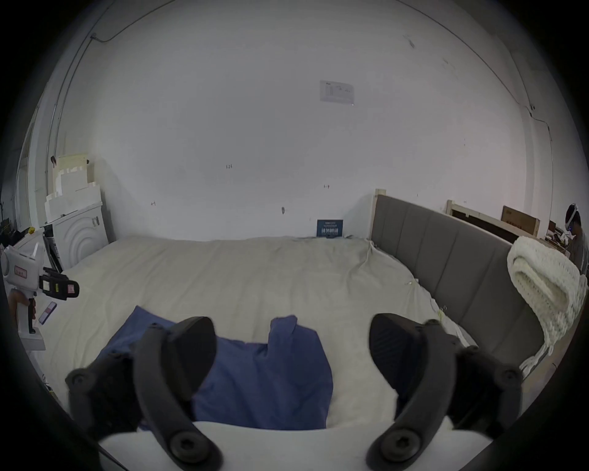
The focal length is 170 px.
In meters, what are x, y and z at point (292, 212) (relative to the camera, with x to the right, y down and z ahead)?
(-0.018, -0.151, 1.103)

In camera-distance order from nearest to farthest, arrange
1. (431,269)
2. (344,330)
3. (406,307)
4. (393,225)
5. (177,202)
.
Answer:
(344,330) → (406,307) → (431,269) → (393,225) → (177,202)

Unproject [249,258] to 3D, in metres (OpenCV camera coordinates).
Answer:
(-0.222, 0.109, 0.822)

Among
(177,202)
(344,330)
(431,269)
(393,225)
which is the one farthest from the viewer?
(177,202)

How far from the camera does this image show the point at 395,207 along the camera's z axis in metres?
0.793

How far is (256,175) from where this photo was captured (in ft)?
3.322

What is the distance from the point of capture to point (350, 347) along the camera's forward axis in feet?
1.223

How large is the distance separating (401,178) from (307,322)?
1.148m

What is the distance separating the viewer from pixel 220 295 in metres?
0.552

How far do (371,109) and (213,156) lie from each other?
3.536 feet

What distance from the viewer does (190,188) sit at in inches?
39.48

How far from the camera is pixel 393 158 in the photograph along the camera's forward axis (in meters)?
1.012

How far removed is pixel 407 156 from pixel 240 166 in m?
1.161

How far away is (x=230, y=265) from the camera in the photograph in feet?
2.467

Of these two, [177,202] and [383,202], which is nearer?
[383,202]

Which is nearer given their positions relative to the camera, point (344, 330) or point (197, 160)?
point (344, 330)

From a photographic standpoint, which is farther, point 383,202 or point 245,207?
point 245,207

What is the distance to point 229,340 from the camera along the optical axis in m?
0.373

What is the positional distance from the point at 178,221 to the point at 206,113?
0.765m

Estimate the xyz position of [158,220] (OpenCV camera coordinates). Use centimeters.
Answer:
(-102.5, -11.8, 105.0)

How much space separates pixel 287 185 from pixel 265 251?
43.0 centimetres

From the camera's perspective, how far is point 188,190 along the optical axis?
3.296 feet

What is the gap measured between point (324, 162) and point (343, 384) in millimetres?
1071
